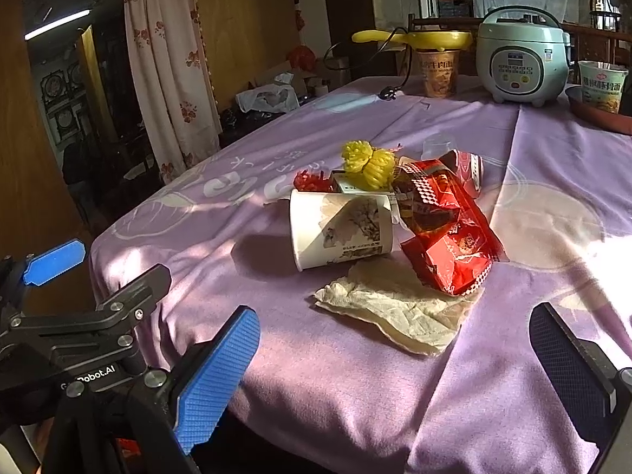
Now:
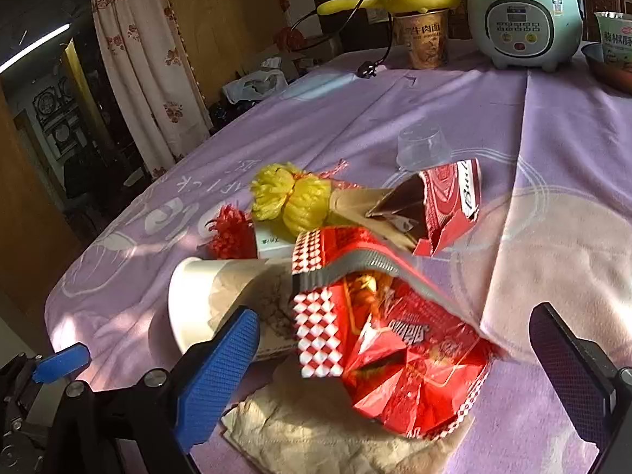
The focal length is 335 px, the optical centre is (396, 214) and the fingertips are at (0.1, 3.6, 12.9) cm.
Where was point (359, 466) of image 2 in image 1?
[416, 313]
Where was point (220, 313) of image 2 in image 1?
[328, 217]
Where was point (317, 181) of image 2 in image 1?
[387, 152]
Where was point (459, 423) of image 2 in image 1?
[476, 288]
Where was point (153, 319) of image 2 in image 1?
[235, 245]
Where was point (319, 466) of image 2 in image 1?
[391, 310]
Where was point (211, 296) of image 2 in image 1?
[322, 207]
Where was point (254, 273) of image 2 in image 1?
[350, 197]
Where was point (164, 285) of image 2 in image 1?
[239, 226]
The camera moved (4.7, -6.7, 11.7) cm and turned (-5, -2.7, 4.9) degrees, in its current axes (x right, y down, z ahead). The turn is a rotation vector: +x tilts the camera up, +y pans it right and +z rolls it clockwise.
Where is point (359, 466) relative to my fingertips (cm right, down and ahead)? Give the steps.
Same point in image 1: (416, 313)
Lens distortion: too large to triangulate
Depth: about 12.0 cm
Right of the camera: about -1.7 cm
Down from the camera: about 11.5 cm
From the fingertips = (right, down, depth) - fingertips = (-1.7, 11.5, 12.0) - (0.1, 3.6, 12.9) = (-1.8, 7.9, -0.9) cm
Is that point where the fingertips would close? no
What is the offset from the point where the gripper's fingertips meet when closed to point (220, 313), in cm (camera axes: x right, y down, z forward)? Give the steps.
Same point in image 1: (328, 217)
Lens distortion: too large to triangulate
Depth: about 14.8 cm
Right of the camera: about -9.0 cm
Down from the camera: about 5.0 cm
From the fingertips = (right, down, depth) - fingertips = (-9.0, 5.0, 14.8) - (0.1, 3.6, 12.9) = (-9.1, 1.4, 1.9) cm
Is that point where the fingertips would close? no
